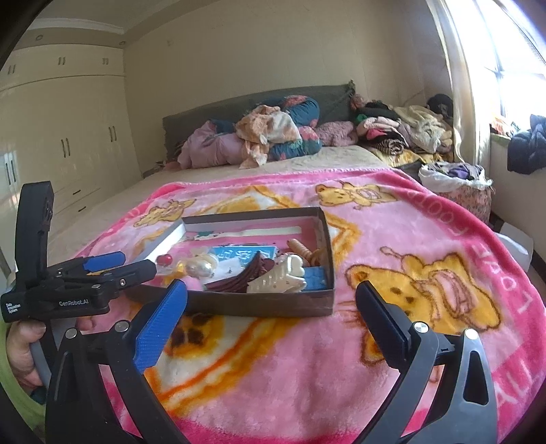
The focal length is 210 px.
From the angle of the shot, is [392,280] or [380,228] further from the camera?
[380,228]

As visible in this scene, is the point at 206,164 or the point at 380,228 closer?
the point at 380,228

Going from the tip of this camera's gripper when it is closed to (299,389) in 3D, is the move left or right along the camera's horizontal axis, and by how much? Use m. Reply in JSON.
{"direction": "right", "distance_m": 0.024}

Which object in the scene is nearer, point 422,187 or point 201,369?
point 201,369

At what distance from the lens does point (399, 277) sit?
0.24 metres

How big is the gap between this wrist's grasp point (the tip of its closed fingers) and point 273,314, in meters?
0.11

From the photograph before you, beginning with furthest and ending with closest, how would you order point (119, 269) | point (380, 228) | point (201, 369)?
point (380, 228) > point (201, 369) > point (119, 269)

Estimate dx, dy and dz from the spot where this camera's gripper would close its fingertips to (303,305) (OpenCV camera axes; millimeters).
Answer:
(33, 47, 74)

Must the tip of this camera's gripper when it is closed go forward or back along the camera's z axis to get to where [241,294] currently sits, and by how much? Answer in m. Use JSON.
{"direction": "forward", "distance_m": 0.075}

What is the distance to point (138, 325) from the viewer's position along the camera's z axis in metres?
0.07

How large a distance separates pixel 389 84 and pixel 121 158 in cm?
348.6

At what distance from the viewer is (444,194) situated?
940 millimetres

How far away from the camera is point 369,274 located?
0.25 meters

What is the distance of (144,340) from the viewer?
0.206ft

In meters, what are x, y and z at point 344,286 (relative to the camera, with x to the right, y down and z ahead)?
(0.091, 0.076, 0.242)

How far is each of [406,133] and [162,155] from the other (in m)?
2.79

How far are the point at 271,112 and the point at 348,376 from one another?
4.558 feet

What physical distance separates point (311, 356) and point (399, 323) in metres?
0.13

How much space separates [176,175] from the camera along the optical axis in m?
1.42

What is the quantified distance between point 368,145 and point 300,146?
667 millimetres

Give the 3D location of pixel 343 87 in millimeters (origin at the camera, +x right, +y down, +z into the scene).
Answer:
(732, -1384, 1706)

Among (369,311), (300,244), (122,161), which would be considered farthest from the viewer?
(122,161)

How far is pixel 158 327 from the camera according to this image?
77 mm

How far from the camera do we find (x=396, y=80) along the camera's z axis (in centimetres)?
162.0

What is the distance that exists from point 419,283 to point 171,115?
2756mm

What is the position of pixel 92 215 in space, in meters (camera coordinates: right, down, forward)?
(-1.031, -0.053, 0.885)

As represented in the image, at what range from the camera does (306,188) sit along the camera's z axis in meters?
0.61
